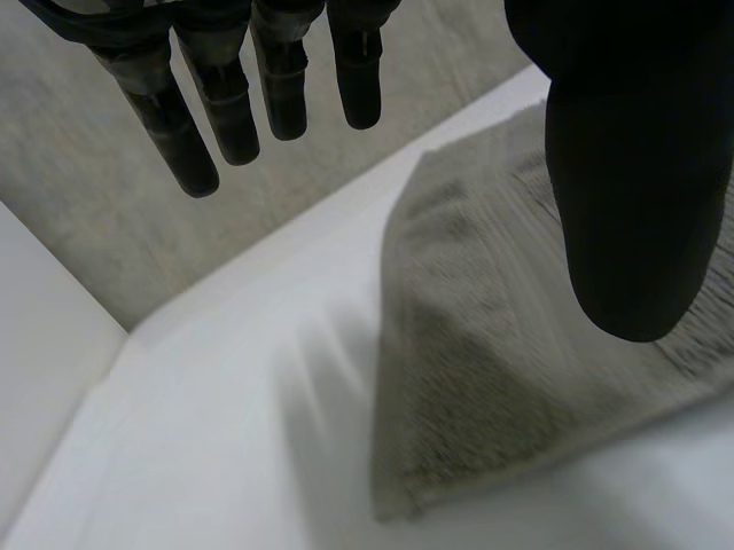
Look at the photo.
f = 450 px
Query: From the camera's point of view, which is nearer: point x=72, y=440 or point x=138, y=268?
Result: point x=72, y=440
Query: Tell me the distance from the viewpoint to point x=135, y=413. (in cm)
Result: 32.5 cm
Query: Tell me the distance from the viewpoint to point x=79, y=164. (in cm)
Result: 53.0 cm
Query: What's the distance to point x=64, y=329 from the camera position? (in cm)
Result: 46.8 cm
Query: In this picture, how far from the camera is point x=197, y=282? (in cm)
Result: 60.5 cm
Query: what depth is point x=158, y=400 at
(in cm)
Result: 32.0 cm
